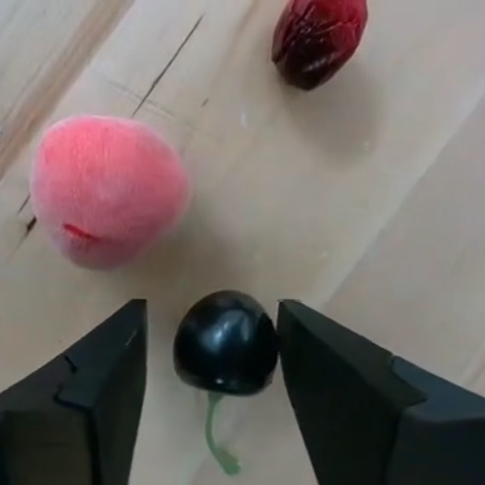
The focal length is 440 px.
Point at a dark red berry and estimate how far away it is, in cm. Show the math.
Pixel: (319, 39)
Endpoints: (272, 45), (359, 45)
Span in the image = 359 − 272 = 87 px
True span ≈ 1.9 cm
Distance = focal length × true span / span in the image = 440 × 1.9 / 87 = 9.6 cm
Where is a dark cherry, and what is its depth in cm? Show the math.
Pixel: (225, 342)
Endpoints: (174, 361), (259, 391)
Span in the image = √((259 − 174)² + (391 − 361)²) = 90 px
True span ≈ 2.1 cm
Distance = focal length × true span / span in the image = 440 × 2.1 / 90 = 10.3 cm
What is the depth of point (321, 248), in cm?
11.9
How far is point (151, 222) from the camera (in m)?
0.09
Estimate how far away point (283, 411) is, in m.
0.12
